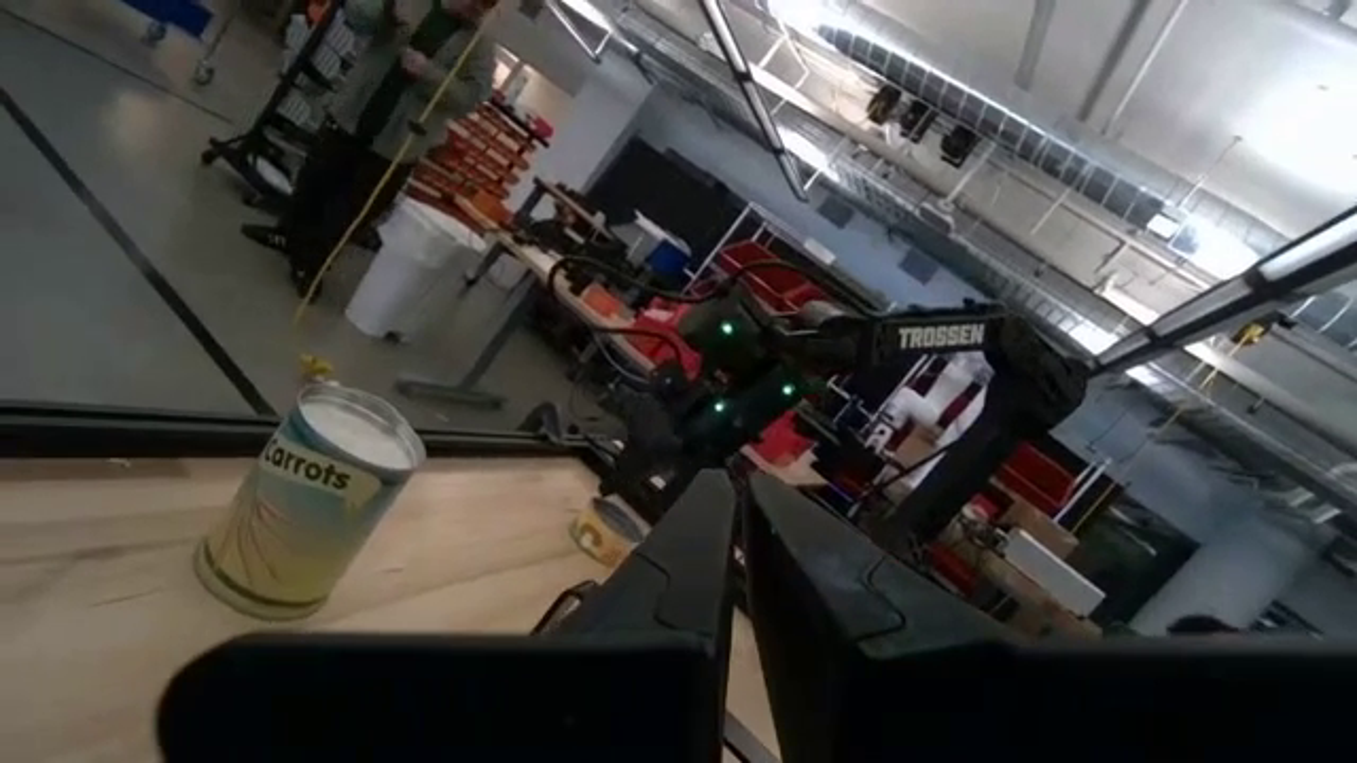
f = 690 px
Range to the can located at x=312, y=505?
roughly 32.2 centimeters

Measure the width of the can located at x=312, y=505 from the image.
roughly 6.3 centimeters

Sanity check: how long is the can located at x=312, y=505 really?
roughly 12.2 centimeters

